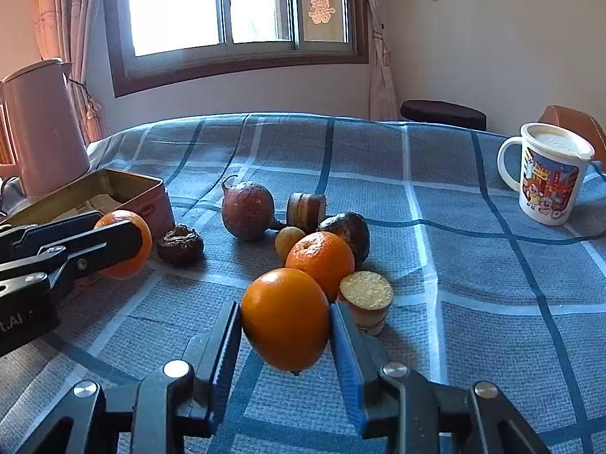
width of the big orange at pixel (285,309)?
Answer:
0.032 metres
Say the depth of the big orange at pixel (285,309).
Answer:
0.107 metres
